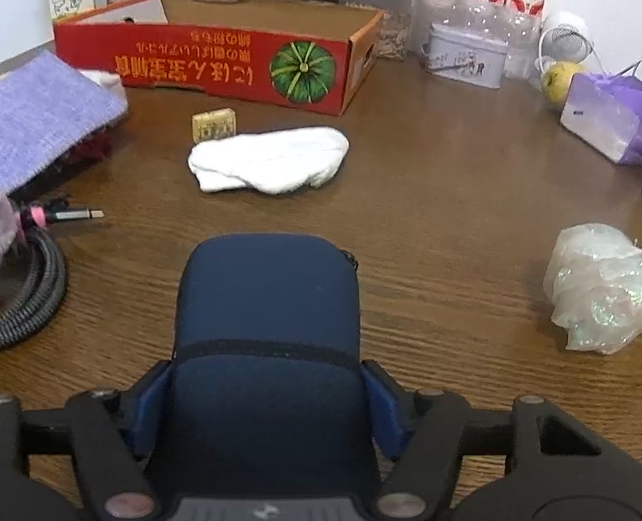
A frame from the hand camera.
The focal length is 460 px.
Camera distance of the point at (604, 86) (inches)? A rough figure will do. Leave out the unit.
16
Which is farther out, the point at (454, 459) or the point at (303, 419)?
point at (303, 419)
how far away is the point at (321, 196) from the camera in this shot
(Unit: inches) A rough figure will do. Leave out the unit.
11
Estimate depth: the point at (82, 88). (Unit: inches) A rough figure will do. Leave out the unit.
11
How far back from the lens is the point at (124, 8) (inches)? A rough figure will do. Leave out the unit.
20
